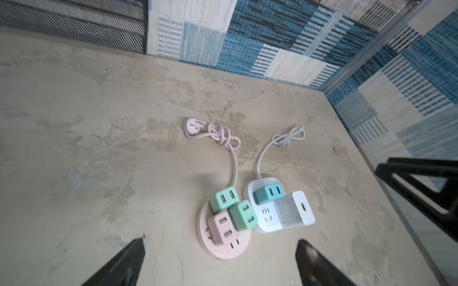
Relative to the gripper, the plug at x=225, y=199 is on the right.
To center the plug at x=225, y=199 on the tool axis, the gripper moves 1.1 centimetres to the right and 11.6 centimetres down.
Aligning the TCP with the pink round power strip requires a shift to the right.
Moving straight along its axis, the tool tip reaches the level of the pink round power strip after 9.9 centimetres.
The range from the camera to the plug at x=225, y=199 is 26.6 centimetres.
